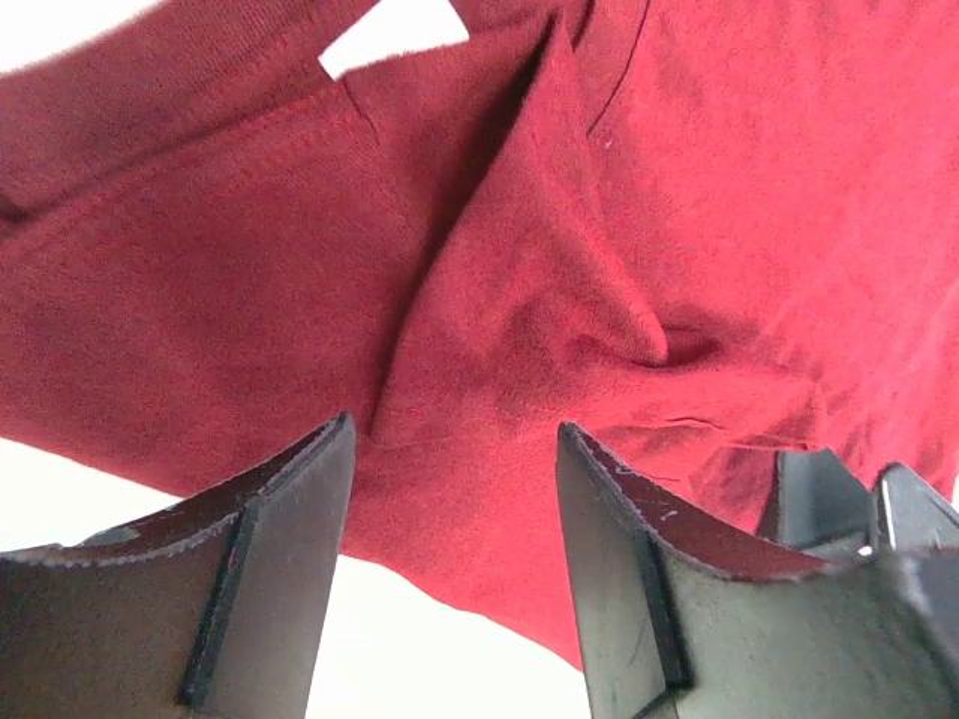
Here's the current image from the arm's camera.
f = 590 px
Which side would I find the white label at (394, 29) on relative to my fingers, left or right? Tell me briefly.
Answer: My answer: left.
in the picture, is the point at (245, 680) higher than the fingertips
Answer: No.
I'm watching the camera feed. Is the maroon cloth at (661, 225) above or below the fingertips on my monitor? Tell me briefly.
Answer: In the image, the maroon cloth at (661, 225) is above the fingertips.
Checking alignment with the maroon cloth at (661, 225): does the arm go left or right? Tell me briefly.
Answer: Right, I think.
